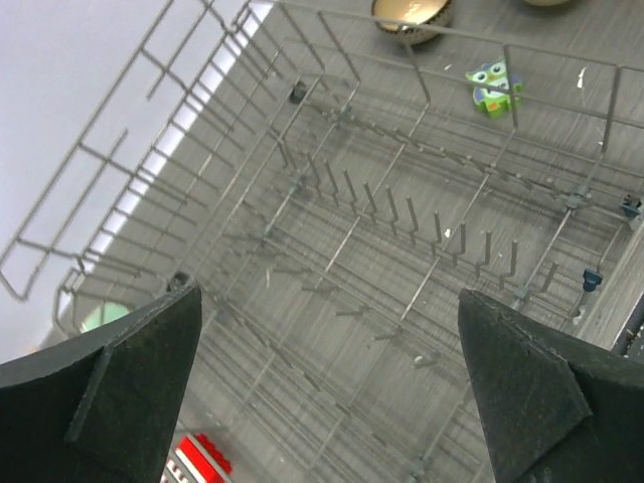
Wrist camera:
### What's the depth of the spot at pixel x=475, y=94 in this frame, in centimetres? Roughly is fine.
52 cm

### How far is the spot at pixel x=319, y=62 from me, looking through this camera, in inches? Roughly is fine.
26 in

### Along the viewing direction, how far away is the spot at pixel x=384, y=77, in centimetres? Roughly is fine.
61 cm

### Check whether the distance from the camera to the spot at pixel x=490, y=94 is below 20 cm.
no

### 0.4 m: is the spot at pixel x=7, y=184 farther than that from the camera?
yes

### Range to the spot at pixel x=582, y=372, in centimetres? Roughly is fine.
7 cm

